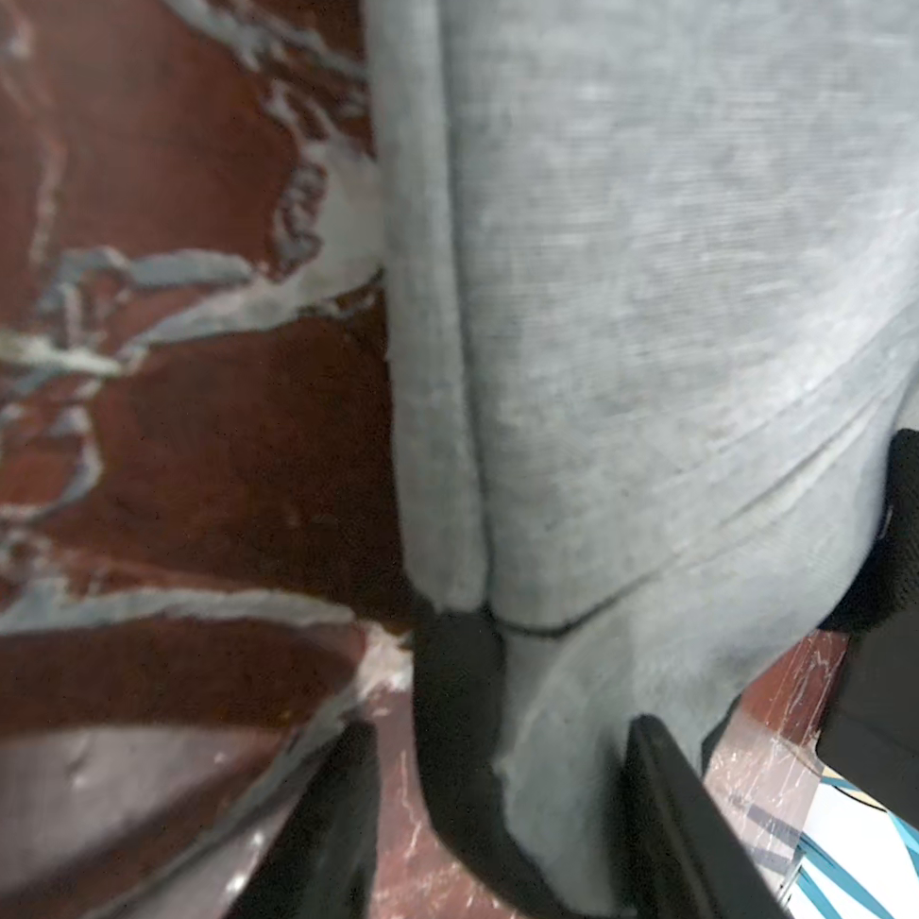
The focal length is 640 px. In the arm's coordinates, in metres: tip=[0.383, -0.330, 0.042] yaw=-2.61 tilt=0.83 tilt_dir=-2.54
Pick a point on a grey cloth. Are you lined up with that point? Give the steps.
Grey cloth: pixel (737, 54)
Going straight down, the gripper lands at: (499, 744)
Offset right in the image ≈ 0.016 m
Offset up in the image ≈ 0.087 m
Image right, in the arm's axes = (cos(yaw), sin(yaw)) = (cos(-2.61), sin(-2.61)) = (-0.862, -0.507)
Image up, in the arm's axes = (-sin(yaw), cos(yaw)) = (0.507, -0.862)
Move = offset right × image right + offset up × image up = 0.016 × (-0.862, -0.507) + 0.087 × (0.507, -0.862) = (0.030, -0.083) m
Target = tip + move = (0.383, -0.330) + (0.030, -0.083) = (0.413, -0.413) m
Length of the move = √(0.030² + (-0.083)²) = 0.088 m
Lined up (within 0.02 m)? 0.088 ≥ 0.02, so no
